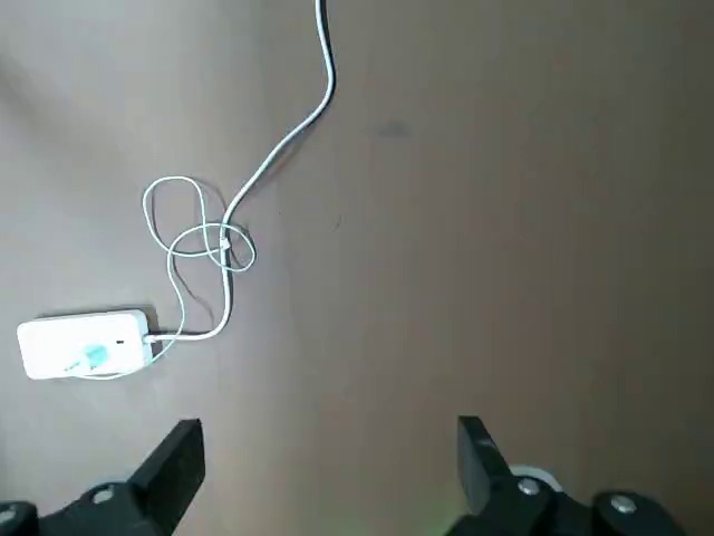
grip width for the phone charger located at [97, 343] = 0.091 meters
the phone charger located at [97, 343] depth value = 0.629 meters
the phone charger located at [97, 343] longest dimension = 0.188 meters
